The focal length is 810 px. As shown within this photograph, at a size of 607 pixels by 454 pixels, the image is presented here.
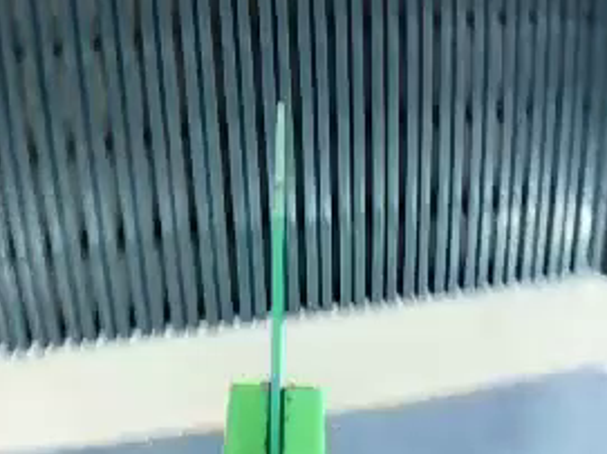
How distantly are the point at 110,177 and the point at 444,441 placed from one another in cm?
144.6

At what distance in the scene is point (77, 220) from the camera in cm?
32.9

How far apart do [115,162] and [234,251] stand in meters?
0.07

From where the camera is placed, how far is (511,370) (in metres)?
0.44

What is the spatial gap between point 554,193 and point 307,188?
126 millimetres

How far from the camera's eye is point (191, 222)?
34.5cm

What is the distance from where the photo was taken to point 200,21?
1.019 ft

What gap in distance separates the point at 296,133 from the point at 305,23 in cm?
4.8

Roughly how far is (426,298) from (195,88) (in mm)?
152

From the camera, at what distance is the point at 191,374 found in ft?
1.28

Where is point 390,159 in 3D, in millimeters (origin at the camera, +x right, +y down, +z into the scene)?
(39, -30, 353)

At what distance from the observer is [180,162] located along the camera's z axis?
0.33 meters

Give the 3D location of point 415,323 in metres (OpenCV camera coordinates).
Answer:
(0.058, 0.050, 0.409)

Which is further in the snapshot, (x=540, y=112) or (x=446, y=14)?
(x=540, y=112)

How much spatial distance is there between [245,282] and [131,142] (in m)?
0.08

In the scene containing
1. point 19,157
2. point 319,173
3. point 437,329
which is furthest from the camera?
point 437,329

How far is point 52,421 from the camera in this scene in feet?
1.26

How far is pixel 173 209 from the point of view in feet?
1.11

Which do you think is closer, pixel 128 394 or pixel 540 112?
pixel 540 112

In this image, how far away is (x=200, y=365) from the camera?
0.39m

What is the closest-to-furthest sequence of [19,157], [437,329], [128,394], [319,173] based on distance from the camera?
1. [19,157]
2. [319,173]
3. [128,394]
4. [437,329]

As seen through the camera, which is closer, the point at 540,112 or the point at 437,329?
the point at 540,112

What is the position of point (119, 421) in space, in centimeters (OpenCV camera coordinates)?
(-9.3, 10.0, 39.3)
